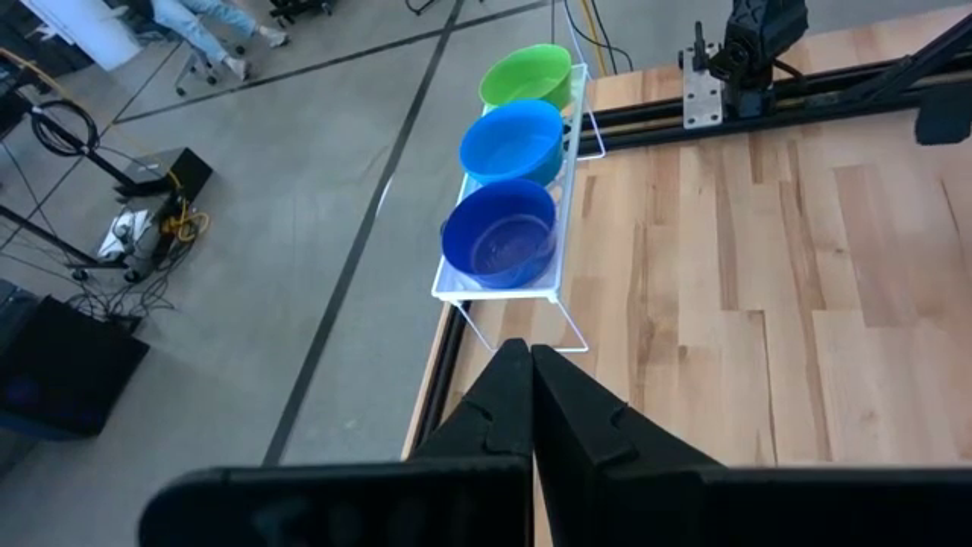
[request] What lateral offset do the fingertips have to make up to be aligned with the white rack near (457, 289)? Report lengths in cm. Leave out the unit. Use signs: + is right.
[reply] -4.4
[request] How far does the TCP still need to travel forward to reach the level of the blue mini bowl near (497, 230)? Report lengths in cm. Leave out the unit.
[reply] 42.6
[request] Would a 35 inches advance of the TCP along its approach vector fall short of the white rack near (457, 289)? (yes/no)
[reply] no
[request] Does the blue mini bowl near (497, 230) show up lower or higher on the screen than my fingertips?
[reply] higher
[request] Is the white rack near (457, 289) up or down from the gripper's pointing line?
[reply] down
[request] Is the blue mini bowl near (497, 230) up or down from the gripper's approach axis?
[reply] down
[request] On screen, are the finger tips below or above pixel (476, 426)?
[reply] above
